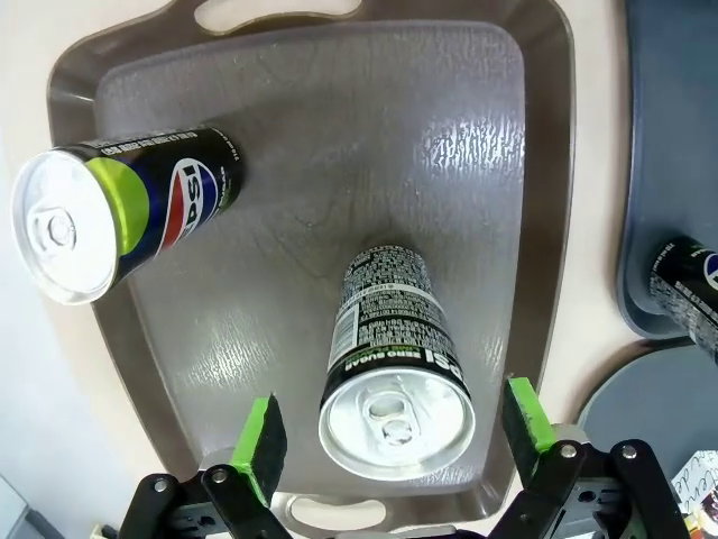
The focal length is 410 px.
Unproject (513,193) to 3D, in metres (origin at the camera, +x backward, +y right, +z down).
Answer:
(-0.208, 0.084, -0.044)

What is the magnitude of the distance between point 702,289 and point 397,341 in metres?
0.182

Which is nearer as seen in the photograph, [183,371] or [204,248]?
[204,248]

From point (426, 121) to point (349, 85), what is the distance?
0.142ft

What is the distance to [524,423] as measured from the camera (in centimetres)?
10.9

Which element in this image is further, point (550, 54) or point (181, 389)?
point (181, 389)

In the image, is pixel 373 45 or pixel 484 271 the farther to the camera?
pixel 484 271

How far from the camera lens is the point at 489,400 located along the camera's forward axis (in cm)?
26.9

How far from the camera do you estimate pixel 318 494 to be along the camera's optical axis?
0.327 m

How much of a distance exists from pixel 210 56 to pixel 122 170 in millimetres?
114

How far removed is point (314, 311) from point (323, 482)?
171 mm

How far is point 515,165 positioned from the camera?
7.94 inches

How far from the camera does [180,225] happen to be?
0.145 meters

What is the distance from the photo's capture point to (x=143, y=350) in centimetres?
26.4

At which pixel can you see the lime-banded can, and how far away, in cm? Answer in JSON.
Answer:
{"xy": [136, 215], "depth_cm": 11.1}

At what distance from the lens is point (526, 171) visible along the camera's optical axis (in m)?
0.203

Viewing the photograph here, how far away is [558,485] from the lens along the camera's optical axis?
3.08 inches

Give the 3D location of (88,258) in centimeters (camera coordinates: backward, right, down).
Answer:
(-10.5, -8.2, -0.5)
